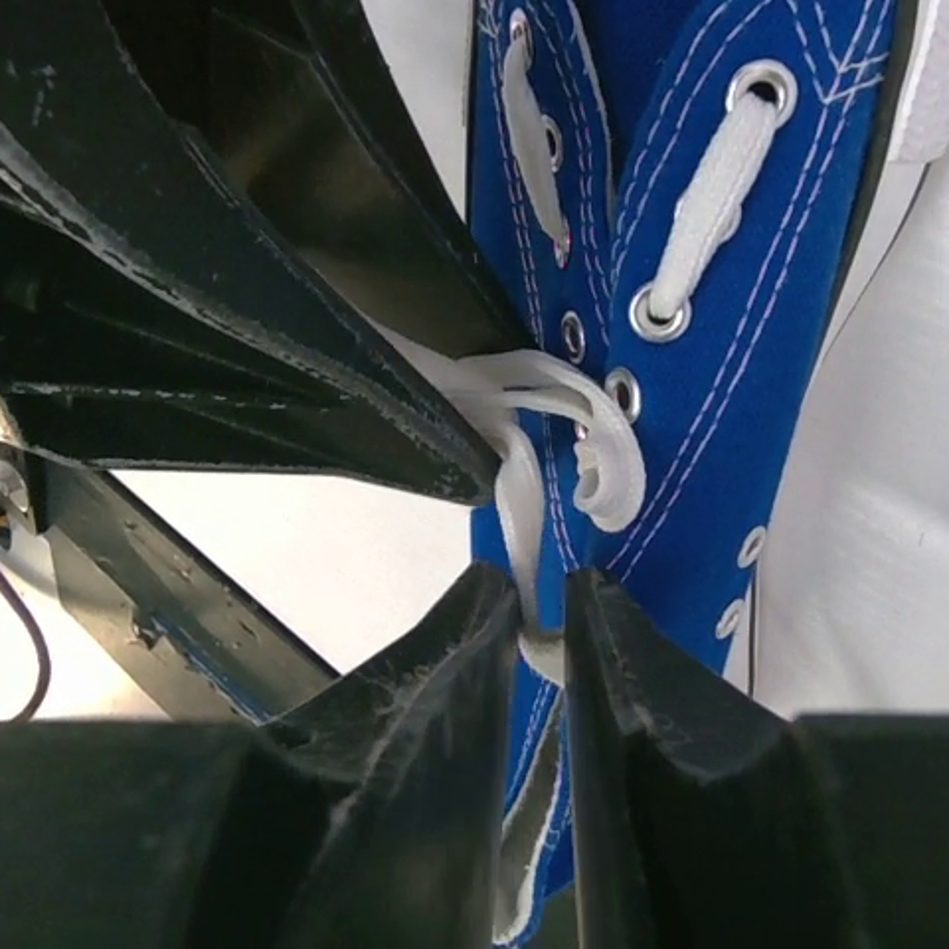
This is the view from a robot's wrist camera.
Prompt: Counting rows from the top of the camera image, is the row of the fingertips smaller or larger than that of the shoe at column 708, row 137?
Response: Larger

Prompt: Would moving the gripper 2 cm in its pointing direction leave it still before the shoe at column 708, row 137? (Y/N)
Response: Y

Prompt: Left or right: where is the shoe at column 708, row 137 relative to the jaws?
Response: Right

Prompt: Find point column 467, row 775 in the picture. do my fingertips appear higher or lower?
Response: Higher

